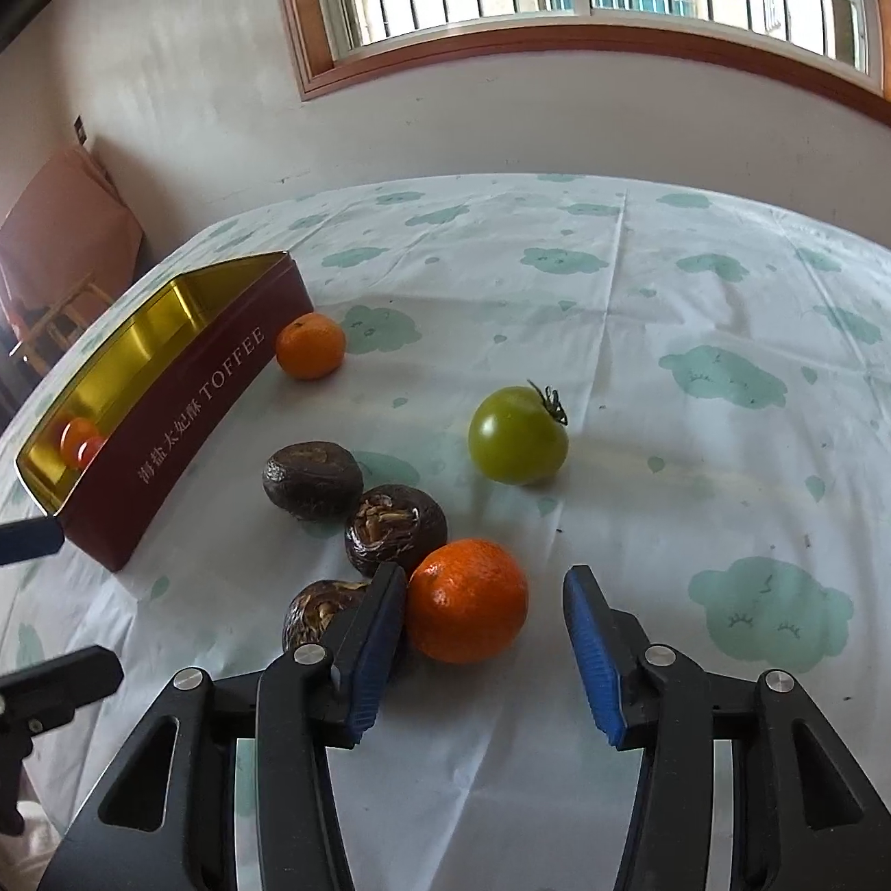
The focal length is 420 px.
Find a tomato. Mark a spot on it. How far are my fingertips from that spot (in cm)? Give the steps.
Where the fingertips would meet: pixel (484, 581), depth ≈ 12.9 cm
Tomato: pixel (516, 431), depth ≈ 14.5 cm
Forward = object depth - fingertip depth = 14.5 - 12.9 = 1.6 cm
Right of the fingertips ≈ 1.1 cm
Down from the fingertips ≈ -4.8 cm
Total distance = √(forward² + right² + down²) = √(1.6² + 1.1² + (-4.8)²) = 5.2 cm
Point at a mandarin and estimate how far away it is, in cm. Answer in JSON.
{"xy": [467, 595], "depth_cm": 10.2}
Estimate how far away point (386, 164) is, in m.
0.909
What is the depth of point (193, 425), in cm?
20.1
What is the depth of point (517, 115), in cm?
70.5
